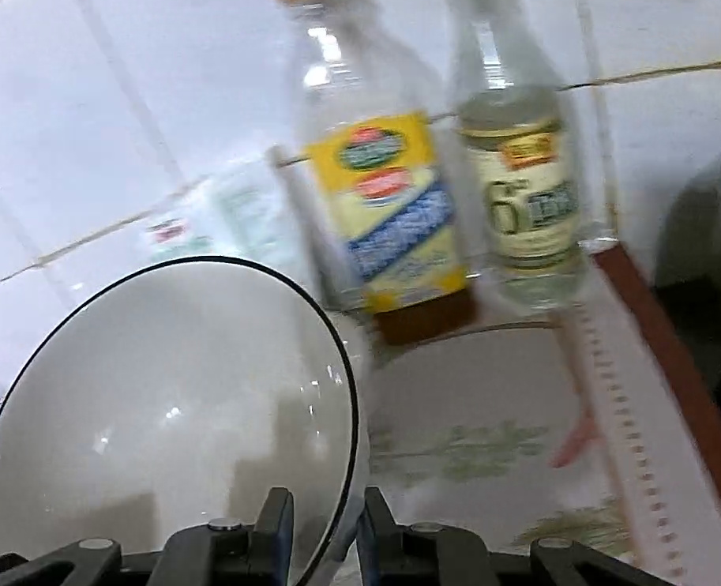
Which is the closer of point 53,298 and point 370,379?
point 370,379

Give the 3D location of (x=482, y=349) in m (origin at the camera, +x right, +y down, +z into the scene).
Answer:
(0.083, 0.037, 0.392)

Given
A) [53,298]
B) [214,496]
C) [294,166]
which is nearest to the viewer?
[214,496]

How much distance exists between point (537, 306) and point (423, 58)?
185mm

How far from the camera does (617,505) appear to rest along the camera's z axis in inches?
10.74

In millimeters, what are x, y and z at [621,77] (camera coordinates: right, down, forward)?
(184, -156, 369)

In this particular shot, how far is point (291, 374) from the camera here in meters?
0.158

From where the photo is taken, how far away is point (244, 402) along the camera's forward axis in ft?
0.541

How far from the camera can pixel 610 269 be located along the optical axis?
1.351 feet

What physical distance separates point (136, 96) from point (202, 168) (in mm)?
73

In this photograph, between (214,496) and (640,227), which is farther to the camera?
(640,227)

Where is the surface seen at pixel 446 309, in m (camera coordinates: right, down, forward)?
(0.060, 0.011, 0.407)

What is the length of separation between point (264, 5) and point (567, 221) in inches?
9.36

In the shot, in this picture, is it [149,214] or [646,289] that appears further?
[149,214]

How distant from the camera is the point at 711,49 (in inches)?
13.66

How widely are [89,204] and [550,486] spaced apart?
0.380 meters

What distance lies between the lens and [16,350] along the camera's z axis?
507 mm

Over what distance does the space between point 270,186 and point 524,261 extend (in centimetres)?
17.8

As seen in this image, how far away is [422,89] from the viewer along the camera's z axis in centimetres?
37.0

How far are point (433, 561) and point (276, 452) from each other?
0.076 m

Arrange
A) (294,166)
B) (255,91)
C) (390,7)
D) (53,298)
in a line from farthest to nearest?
(53,298) > (294,166) > (255,91) > (390,7)

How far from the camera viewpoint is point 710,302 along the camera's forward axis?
0.415m

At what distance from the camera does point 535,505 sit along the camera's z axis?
0.289m
